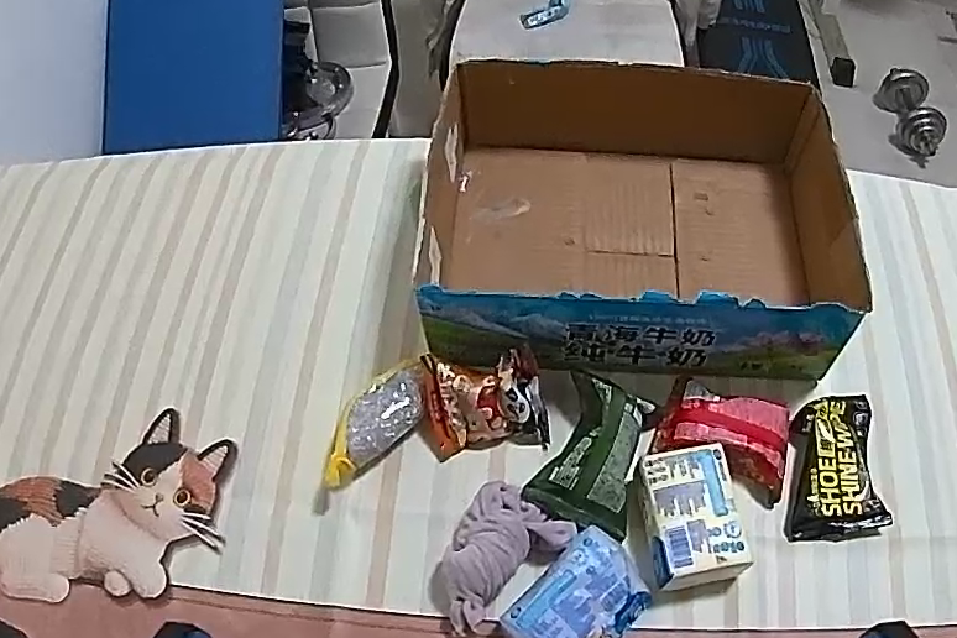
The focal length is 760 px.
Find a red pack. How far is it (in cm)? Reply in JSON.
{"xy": [752, 427], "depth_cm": 53.1}
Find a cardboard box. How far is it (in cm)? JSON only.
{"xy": [655, 220], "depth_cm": 64.1}
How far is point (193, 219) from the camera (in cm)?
64.4
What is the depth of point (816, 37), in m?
1.805
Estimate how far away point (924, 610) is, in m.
0.498
